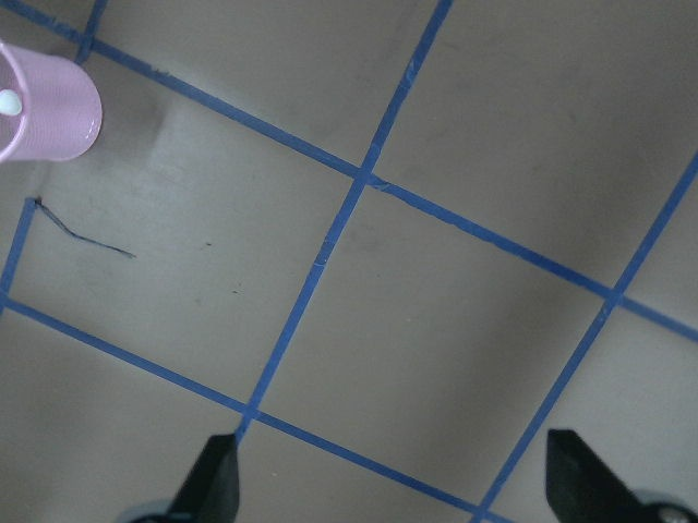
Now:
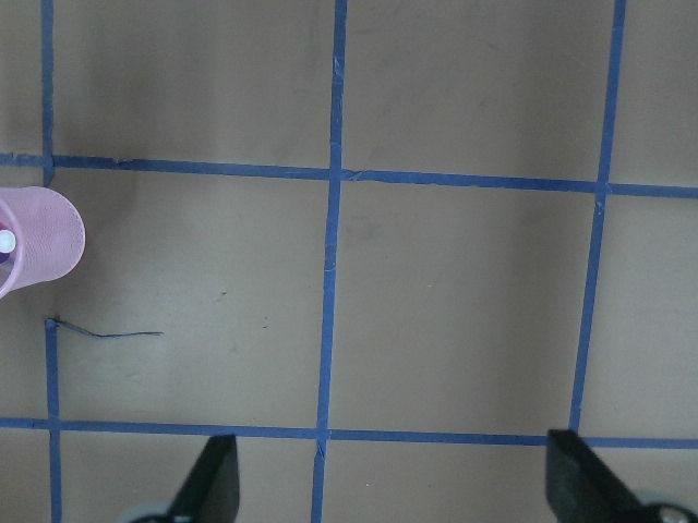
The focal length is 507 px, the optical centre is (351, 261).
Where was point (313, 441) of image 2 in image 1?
[239, 415]
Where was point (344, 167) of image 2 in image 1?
[374, 172]
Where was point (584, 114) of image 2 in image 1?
[630, 220]
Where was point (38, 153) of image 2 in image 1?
[80, 29]
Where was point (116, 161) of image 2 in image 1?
[153, 70]
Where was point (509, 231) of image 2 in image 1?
[507, 300]
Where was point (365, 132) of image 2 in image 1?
[410, 147]
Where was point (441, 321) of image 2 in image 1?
[404, 356]
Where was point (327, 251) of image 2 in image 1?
[324, 246]
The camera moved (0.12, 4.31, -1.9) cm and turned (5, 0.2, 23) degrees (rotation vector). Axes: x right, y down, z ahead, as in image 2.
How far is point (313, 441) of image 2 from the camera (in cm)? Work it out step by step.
Match in image 1: (239, 415)
Lens distortion: small
Corrected for the turn = (239, 415) rotated by (-5, -0.2, -23) degrees = (314, 497)
Shift in y = 497 - 441 = 56 px
Pixels from centre = 497 - 261 = 236 px
Depth = (focal length * move down - pixels from centre * move ahead) / shift = (507 * 4.31 - 236 * (-1.9)) / 56 = (2185.17 - (-448.4)) / 56 = 2633.57 / 56 = 47.0 cm
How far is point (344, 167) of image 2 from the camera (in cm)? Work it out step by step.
Match in image 1: (374, 172)
Lens distortion: small
Corrected for the turn = (374, 172) rotated by (-5, -0.2, -23) degrees = (345, 214)
Shift in y = 214 - 167 = 47 px
Pixels from centre = 214 - 261 = -47 px
Depth = (focal length * move down - pixels from centre * move ahead) / shift = (507 * 4.31 - (-47) * (-1.9)) / 47 = (2185.17 - 89.3) / 47 = 2095.87 / 47 = 44.6 cm
